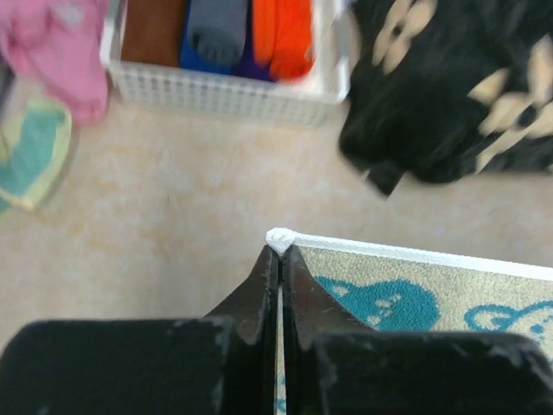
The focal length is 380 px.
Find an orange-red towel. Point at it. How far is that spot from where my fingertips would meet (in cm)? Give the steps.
Where the fingertips would meet: at (281, 254), depth ≈ 14.9 cm
Orange-red towel: at (282, 12), depth ≈ 46.1 cm
Forward = object depth - fingertip depth = 46.1 - 14.9 = 31.2 cm
Right of the fingertips ≈ 0.0 cm
Down from the fingertips ≈ -25.6 cm
Total distance = sqrt(forward^2 + right^2 + down^2) = sqrt(31.2^2 + 0.0^2 + (-25.6)^2) = 40.4 cm
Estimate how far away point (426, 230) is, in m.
0.527
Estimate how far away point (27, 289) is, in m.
0.398
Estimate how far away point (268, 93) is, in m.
0.472
